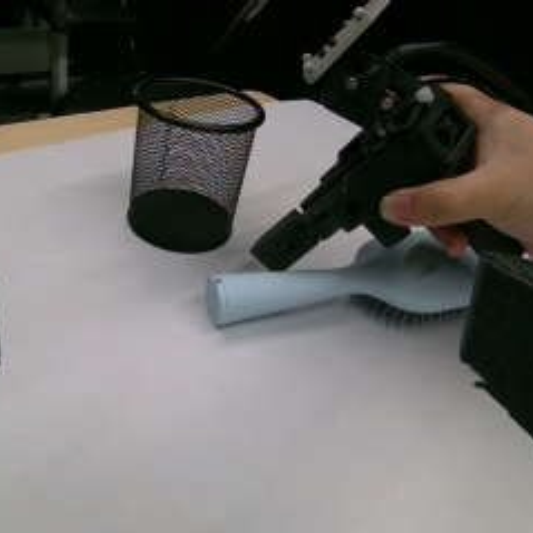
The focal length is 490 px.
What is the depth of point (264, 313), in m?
0.300
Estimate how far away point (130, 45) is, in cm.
244.9
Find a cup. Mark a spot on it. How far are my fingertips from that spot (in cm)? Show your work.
Where the fingertips would meet: at (241, 276), depth: about 11.2 cm
Cup: at (179, 128), depth: about 29.5 cm
Ahead = object depth - fingertip depth = 29.5 - 11.2 = 18.3 cm
Right of the fingertips: about -2.1 cm
Down from the fingertips: about -8.7 cm
Straight-line distance = sqrt(ahead^2 + right^2 + down^2) = sqrt(18.3^2 + (-2.1)^2 + (-8.7)^2) = 20.4 cm
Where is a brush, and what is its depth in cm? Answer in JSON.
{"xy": [406, 282], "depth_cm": 30.4}
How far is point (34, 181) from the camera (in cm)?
39.7
